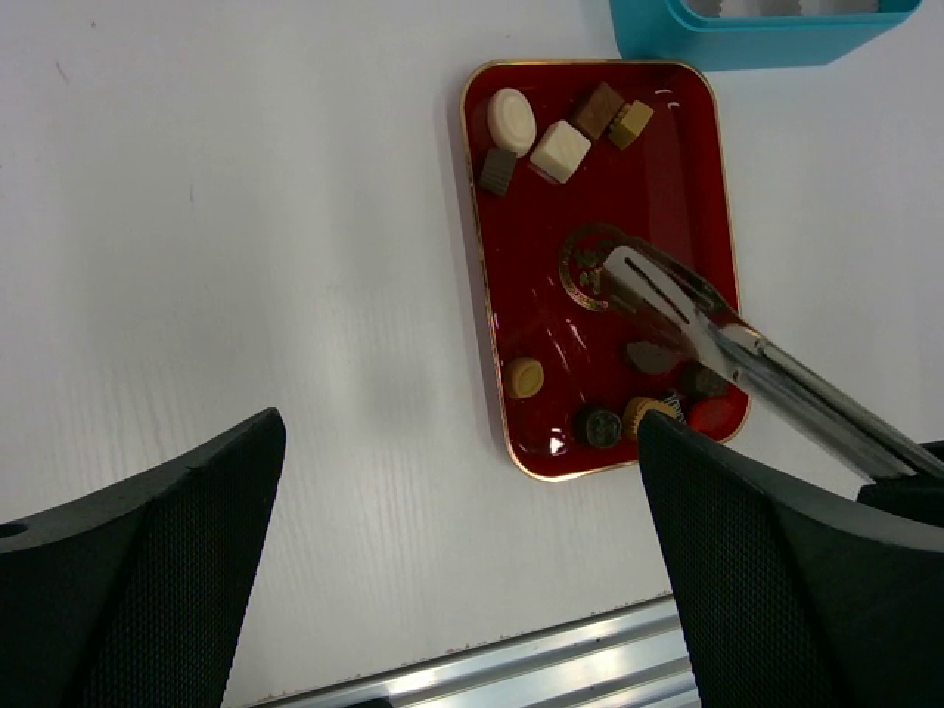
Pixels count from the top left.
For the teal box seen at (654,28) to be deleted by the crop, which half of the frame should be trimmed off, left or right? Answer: Right.
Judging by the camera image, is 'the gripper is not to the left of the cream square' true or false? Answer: False.
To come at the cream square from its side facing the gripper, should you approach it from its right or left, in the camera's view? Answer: Left.
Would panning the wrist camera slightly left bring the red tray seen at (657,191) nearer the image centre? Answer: No.
